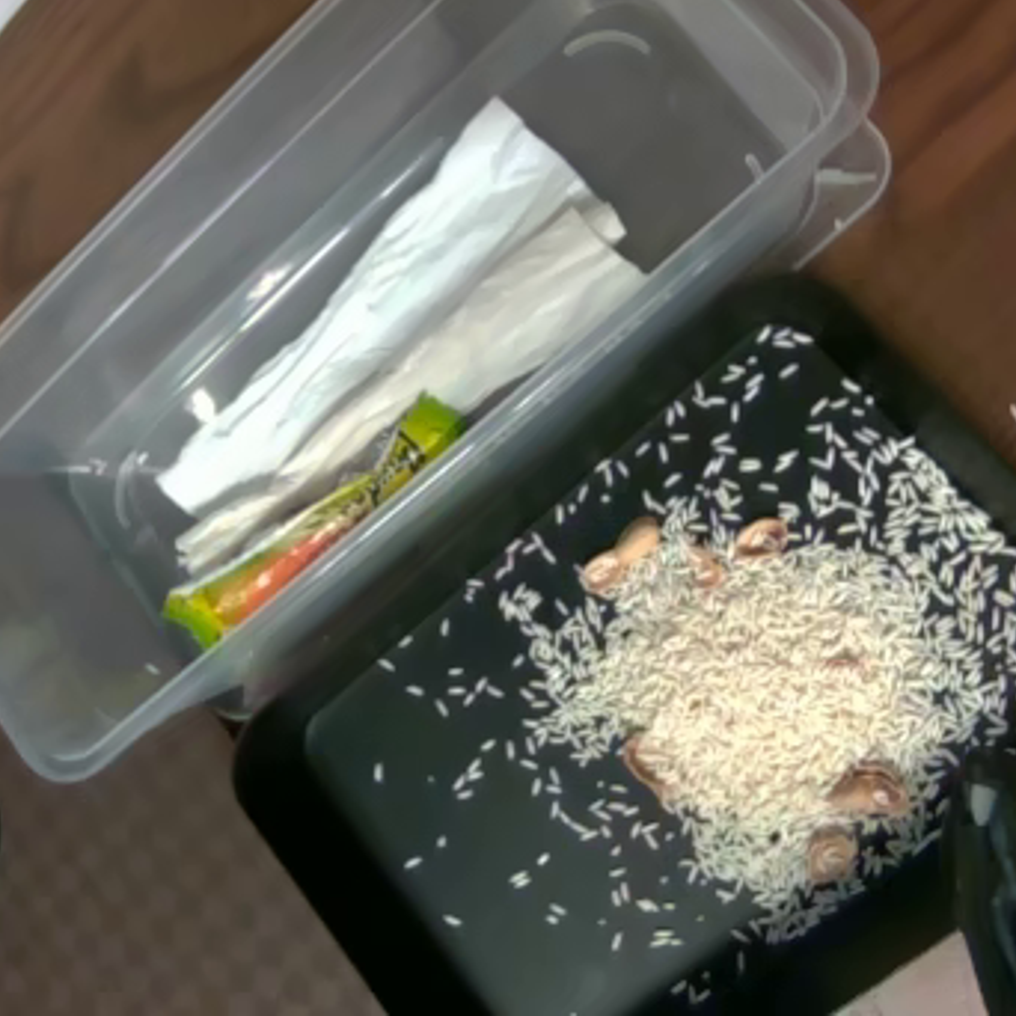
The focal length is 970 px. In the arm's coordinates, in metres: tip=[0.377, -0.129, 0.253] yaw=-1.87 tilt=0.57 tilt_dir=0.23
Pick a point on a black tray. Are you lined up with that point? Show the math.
Black tray: pixel (515, 961)
Where the gripper would land: (687, 618)
Gap right in the image: about -0.063 m
Gap up in the image: about -0.128 m
Image right, in the arm's axes = (cos(yaw), sin(yaw)) = (cos(-1.87), sin(-1.87)) = (-0.295, -0.956)
Image up, in the arm's axes = (-sin(yaw), cos(yaw)) = (0.956, -0.295)
Move = gap right * image right + gap up * image up = -0.063 * (-0.295, -0.956) + (-0.128) * (0.956, -0.295) = (-0.104, 0.098) m
Target = tip + move = (0.377, -0.129) + (-0.104, 0.098) = (0.273, -0.031) m
Length of the move = sqrt((-0.104)^2 + 0.098^2) = 0.143 m
Lined up (within 0.02 m)? 0.143 >= 0.02, so no
